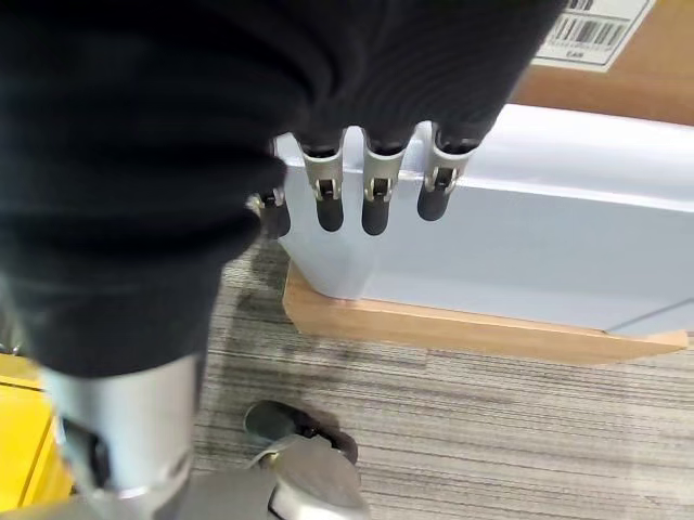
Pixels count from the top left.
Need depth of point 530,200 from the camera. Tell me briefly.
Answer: Maybe 178 mm.
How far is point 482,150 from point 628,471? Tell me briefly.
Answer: Around 676 mm.
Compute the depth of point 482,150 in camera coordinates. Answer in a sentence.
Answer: I'd estimate 149 mm.
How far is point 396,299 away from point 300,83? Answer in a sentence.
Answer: That's roughly 370 mm.
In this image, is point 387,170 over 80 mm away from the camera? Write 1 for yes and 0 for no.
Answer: 1
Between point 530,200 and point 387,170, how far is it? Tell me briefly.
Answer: Roughly 86 mm in a straight line.
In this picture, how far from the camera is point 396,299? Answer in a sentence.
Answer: I'd say 417 mm.
